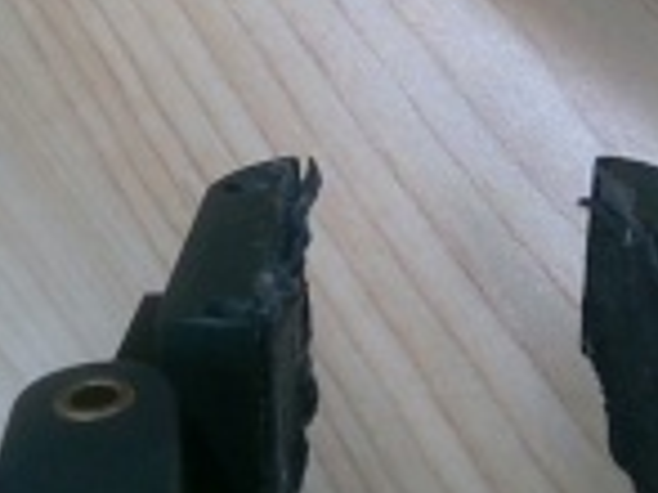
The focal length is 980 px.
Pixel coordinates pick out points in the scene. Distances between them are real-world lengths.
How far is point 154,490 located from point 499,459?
83 mm

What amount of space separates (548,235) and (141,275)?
0.07 metres

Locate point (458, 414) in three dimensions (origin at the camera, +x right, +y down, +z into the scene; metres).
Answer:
(0.019, 0.024, 0.141)

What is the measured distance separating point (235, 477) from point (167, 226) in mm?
87

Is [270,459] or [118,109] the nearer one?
[270,459]

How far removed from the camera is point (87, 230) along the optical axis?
0.17m

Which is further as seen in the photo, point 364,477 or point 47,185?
point 47,185

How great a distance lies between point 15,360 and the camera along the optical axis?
16.3 cm

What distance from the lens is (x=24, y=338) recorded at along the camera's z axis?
0.16m

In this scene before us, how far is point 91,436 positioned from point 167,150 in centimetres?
10.0

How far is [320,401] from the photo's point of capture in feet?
0.48

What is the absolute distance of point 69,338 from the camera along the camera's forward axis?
0.16m

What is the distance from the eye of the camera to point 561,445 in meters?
0.14

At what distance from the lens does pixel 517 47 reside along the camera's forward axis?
151 millimetres

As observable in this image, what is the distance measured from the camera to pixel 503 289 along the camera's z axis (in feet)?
0.47

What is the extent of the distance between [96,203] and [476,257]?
0.214 feet

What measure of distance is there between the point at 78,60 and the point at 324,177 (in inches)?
2.07

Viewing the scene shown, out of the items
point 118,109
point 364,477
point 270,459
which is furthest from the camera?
point 118,109

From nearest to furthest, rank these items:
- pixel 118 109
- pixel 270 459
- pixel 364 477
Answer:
1. pixel 270 459
2. pixel 364 477
3. pixel 118 109

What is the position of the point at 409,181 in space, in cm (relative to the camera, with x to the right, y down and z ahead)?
(1.3, -1.0, 15.1)

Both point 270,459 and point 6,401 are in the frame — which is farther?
point 6,401

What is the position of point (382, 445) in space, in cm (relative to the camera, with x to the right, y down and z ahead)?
(0.8, 2.9, 14.3)

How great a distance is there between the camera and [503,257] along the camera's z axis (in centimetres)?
14.4
